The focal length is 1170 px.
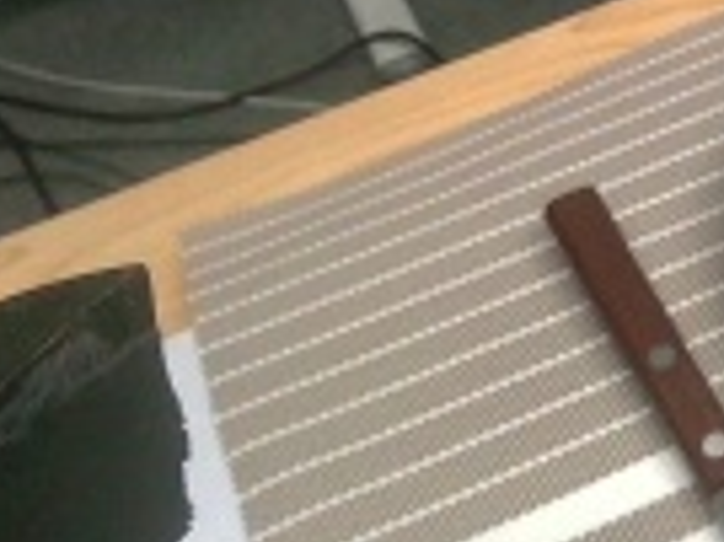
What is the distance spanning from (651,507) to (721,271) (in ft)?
0.237

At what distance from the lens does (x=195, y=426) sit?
310 millimetres

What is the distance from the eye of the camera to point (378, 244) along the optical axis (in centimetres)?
33.8

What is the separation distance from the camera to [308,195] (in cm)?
37.1

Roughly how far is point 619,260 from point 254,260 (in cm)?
11.3

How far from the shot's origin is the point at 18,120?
5.435ft

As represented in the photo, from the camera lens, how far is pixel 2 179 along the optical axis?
1.571 metres

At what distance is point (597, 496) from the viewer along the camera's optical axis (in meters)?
0.258

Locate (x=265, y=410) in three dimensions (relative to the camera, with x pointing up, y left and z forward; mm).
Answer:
(-35, 22, 306)

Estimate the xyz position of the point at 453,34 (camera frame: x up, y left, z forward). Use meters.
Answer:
(0.311, -0.125, 1.551)

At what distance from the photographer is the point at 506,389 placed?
0.288 m

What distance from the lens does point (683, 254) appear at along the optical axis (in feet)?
0.985

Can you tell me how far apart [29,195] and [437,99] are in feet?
3.942

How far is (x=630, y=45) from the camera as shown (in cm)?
39.3

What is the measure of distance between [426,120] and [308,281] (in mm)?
89

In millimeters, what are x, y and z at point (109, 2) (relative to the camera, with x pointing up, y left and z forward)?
(388, 348, 1812)

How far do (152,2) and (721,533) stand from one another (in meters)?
1.645

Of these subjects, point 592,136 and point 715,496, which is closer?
point 715,496

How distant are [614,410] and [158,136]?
1335 mm
